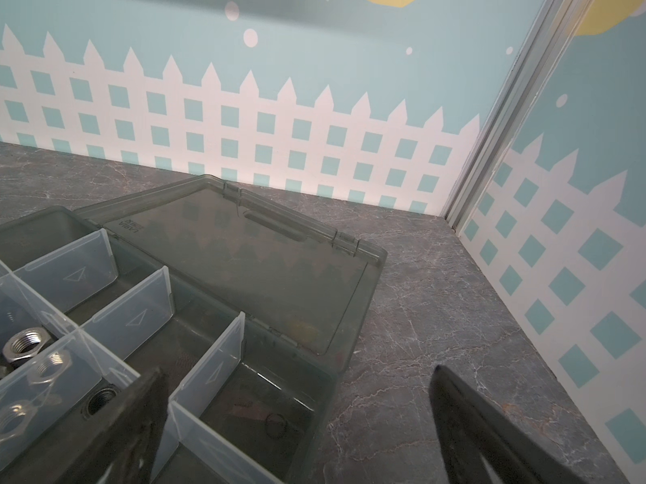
How far forward until the jaws are level with the grey organizer box at (58, 261)? Answer in cm. Tell me briefly.
Approximately 11.2 centimeters.

How far forward until the jaws are level with the nut at (31, 340)? Answer in cm. Tell me briefly.
Approximately 8.2 centimeters.

How far should the hand move laterally to line up with the grey organizer box at (58, 261)? Answer in cm. Tell me briefly.
Estimate: 18.4 centimeters to the left.

Is the nut at (31, 340) right of the gripper or left of it? Tell me briefly.
Left!

